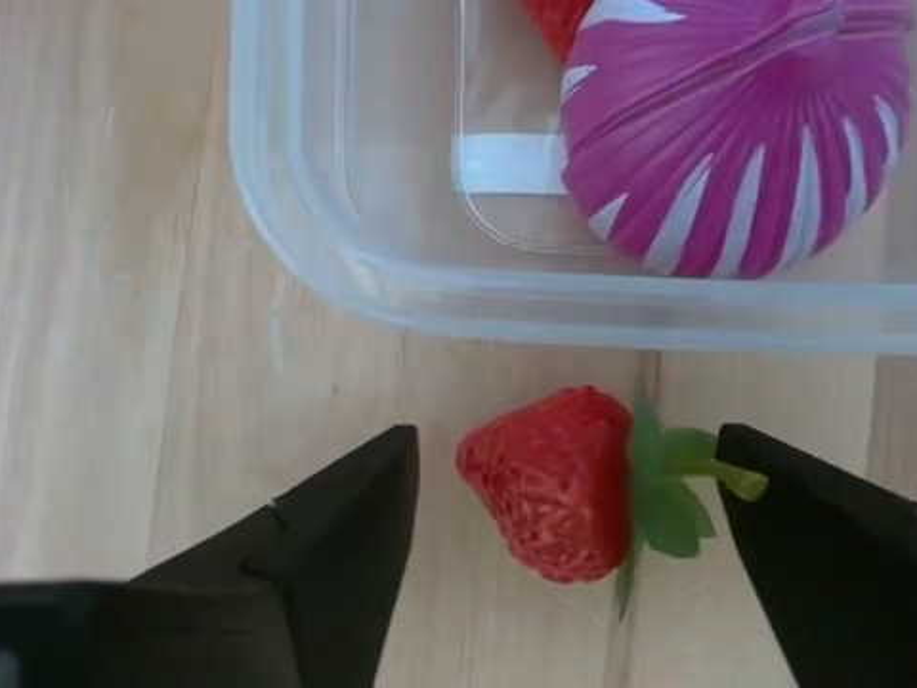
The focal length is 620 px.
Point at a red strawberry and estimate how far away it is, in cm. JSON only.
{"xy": [543, 457], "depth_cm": 9.8}
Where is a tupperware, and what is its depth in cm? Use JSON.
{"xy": [400, 150], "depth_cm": 12.7}
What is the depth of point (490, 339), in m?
0.12
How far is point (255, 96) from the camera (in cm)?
12.8
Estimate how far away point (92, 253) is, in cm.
12.7
